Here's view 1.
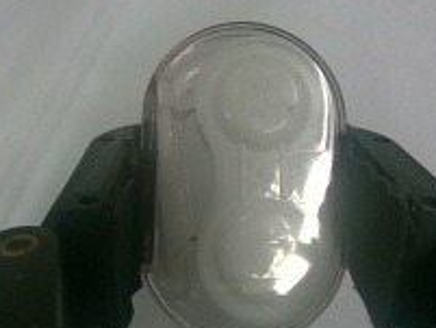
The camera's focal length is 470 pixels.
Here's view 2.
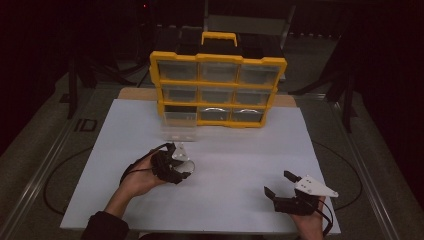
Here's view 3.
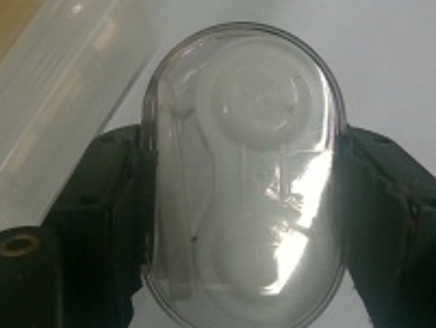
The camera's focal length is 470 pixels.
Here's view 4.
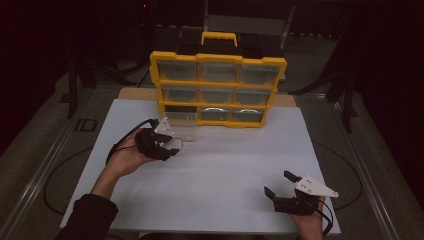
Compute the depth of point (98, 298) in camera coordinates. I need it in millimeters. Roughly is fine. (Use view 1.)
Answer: 77
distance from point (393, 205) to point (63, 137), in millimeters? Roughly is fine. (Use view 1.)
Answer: 130
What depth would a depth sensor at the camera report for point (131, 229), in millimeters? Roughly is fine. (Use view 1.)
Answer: 87
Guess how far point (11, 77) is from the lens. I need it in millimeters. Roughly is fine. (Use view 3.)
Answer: 134
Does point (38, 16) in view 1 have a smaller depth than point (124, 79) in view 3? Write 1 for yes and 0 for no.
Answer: 1
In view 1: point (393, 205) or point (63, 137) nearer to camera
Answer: point (393, 205)
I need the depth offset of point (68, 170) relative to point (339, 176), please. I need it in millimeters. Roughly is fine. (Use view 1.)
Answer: 69
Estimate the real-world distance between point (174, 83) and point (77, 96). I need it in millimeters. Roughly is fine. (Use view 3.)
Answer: 156
